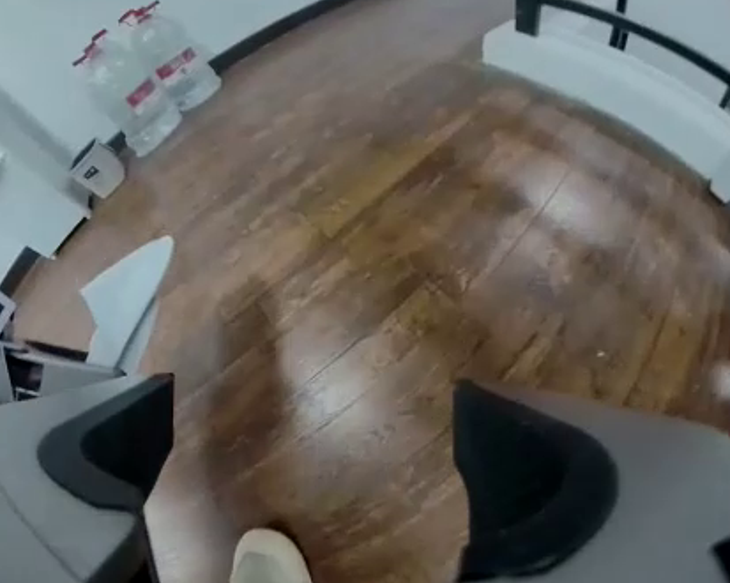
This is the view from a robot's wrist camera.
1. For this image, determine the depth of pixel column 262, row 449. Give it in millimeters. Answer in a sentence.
The z-distance from the camera to pixel column 262, row 449 is 361 mm.
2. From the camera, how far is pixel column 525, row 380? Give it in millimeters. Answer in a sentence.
The depth of pixel column 525, row 380 is 342 mm.
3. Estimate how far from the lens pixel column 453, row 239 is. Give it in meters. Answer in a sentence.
The distance from the camera to pixel column 453, row 239 is 0.440 m.
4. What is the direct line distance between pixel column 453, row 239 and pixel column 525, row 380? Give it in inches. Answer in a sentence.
Taking depth into account, pixel column 453, row 239 and pixel column 525, row 380 are 9.4 in apart.
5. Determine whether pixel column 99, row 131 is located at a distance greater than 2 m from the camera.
No.
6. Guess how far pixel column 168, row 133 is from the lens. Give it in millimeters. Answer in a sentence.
From the lens, pixel column 168, row 133 is about 842 mm away.
